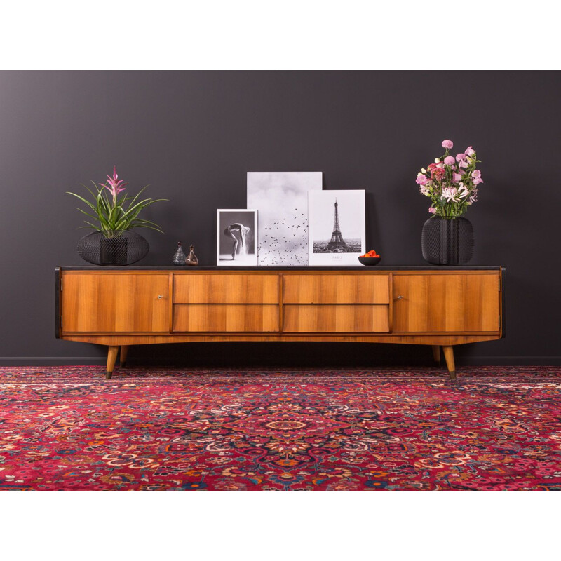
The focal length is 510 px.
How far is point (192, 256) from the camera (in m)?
3.596
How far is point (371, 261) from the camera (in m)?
3.449
